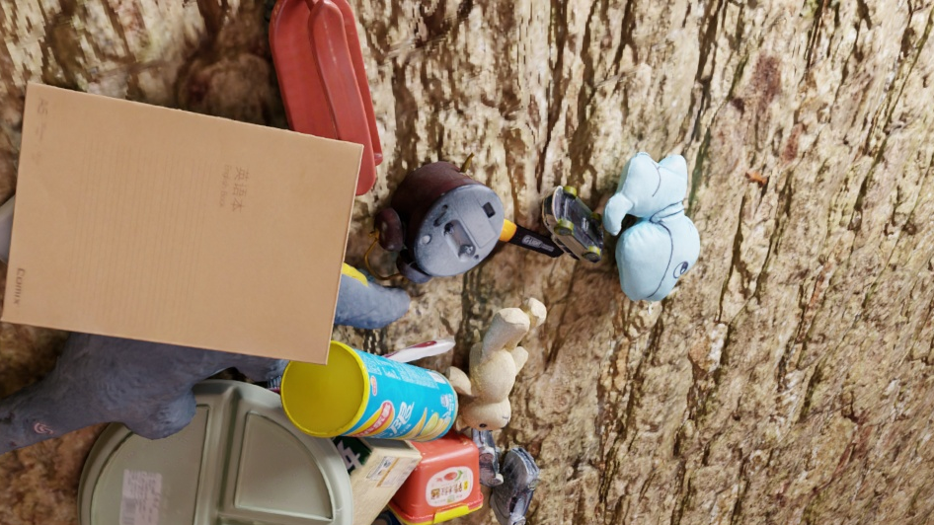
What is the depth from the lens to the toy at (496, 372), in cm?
85.8
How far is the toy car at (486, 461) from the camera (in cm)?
95.4
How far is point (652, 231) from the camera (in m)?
0.829
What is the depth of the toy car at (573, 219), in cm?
80.4
